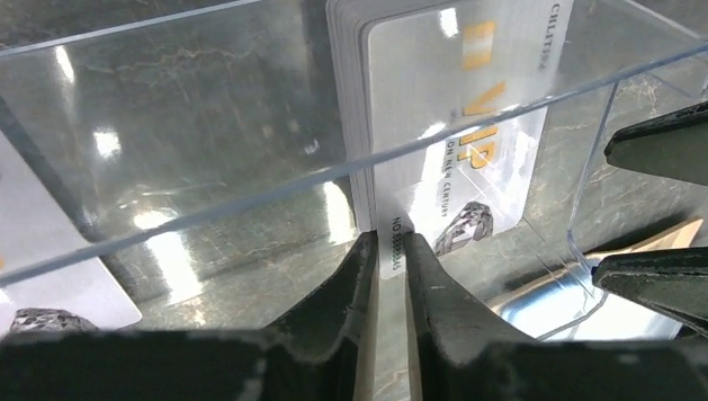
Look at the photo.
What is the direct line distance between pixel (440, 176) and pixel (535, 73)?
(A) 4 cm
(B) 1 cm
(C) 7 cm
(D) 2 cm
A
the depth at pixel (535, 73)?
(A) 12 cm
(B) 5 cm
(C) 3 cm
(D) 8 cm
A
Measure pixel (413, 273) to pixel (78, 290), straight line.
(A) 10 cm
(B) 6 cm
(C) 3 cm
A
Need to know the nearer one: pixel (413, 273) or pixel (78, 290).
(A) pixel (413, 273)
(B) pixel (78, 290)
A
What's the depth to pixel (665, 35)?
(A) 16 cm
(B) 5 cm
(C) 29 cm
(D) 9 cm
A
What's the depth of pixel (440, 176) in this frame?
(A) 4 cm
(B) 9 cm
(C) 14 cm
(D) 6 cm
C
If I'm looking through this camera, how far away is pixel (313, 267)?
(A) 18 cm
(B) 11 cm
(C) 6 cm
A
